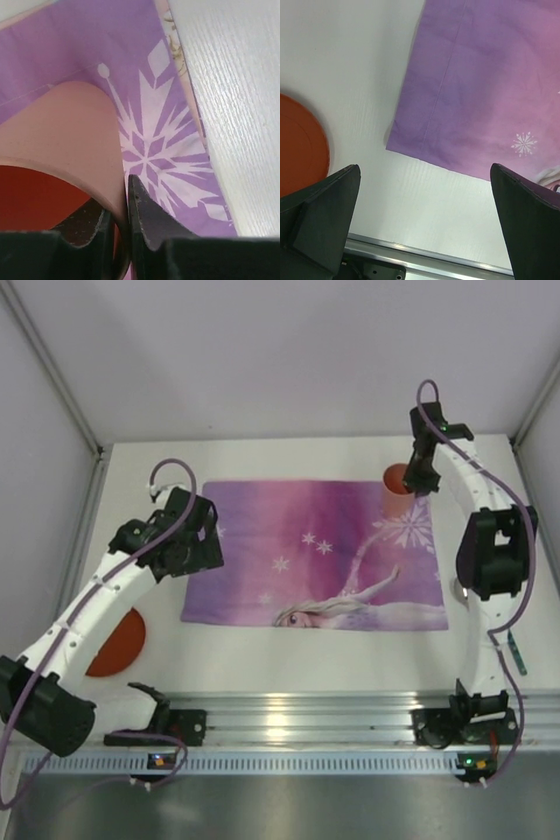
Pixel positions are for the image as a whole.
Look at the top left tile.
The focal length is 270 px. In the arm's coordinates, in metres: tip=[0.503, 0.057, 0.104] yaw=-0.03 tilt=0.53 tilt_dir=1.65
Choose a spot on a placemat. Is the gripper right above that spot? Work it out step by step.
Placemat: at (164, 134)
Spot straight below the gripper: (129, 135)
Offset right in the picture ≈ 0.028 m
Offset up in the picture ≈ 0.002 m
Picture right, in the arm's axes = (cos(yaw), sin(yaw)) = (cos(-0.03), sin(-0.03)) = (1.000, -0.030)
Picture up, in the arm's axes = (-sin(yaw), cos(yaw)) = (0.030, 1.000)
Move = offset right × picture right + offset up × picture up = 0.028 × (1.000, -0.030) + 0.002 × (0.030, 1.000) = (0.028, 0.001) m
New position = tip + move = (0.503, 0.057) + (0.028, 0.001) = (0.531, 0.058) m
Length of the move = √(0.028² + 0.001²) = 0.028 m
Lined up (within 0.02 m)? 0.028 ≥ 0.02, so no
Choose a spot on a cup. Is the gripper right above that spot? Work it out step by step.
Cup: at (32, 147)
Spot straight below the gripper: (129, 135)
Offset right in the picture ≈ -0.031 m
Offset up in the picture ≈ 0.033 m, ignoring height (the point only appears below the landing spot because of the viewpoint)
Picture right, in the arm's axes = (cos(yaw), sin(yaw)) = (cos(-0.03), sin(-0.03)) = (1.000, -0.030)
Picture up, in the arm's axes = (-sin(yaw), cos(yaw)) = (0.030, 1.000)
Move = offset right × picture right + offset up × picture up = -0.031 × (1.000, -0.030) + 0.033 × (0.030, 1.000) = (-0.030, 0.034) m
New position = tip + move = (0.503, 0.057) + (-0.030, 0.034) = (0.473, 0.091) m
Length of the move = √((-0.030)² + 0.034²) = 0.045 m
Lined up (within 0.02 m)? 0.045 ≥ 0.02, so no
